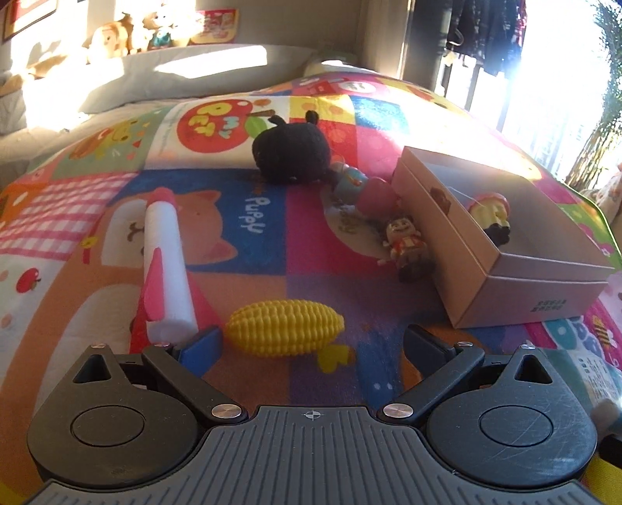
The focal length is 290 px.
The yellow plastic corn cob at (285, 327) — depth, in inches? 5.3 inches
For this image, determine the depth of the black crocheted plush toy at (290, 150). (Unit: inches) 11.7 inches
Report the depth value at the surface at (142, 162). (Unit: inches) 13.4 inches
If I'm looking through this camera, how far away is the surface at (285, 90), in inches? 23.6 inches
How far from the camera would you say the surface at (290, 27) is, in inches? 45.2 inches
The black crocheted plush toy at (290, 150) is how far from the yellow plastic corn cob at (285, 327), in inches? 8.7 inches
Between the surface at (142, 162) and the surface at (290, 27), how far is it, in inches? 52.1 inches
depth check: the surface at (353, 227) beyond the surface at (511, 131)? nope
